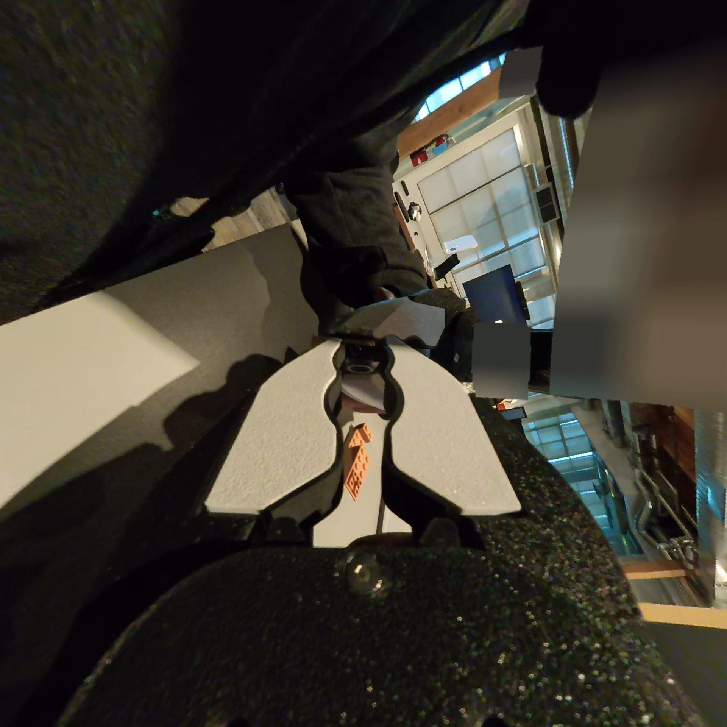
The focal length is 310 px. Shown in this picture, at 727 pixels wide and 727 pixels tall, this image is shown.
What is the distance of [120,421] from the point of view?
0.116m

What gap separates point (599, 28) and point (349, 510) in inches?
10.26

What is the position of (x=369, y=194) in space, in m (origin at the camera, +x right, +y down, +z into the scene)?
(0.006, -0.164, 0.296)

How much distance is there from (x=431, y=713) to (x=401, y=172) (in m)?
5.537

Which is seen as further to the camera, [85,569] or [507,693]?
[85,569]

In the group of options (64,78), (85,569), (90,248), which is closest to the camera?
(64,78)

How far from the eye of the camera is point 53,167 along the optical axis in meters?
0.083

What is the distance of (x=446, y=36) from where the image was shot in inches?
5.22

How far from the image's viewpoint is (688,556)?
458.7 cm

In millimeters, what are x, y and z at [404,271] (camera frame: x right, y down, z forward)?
(42, -94, 310)

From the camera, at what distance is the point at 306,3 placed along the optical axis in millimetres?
88

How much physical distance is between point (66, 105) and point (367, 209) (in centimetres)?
25.4

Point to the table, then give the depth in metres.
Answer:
[78,354], 0.111 metres

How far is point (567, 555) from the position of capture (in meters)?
0.056

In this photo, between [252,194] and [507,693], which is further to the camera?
[252,194]

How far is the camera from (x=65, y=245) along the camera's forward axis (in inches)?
4.02

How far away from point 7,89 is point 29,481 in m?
0.098

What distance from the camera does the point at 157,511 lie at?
0.062 m
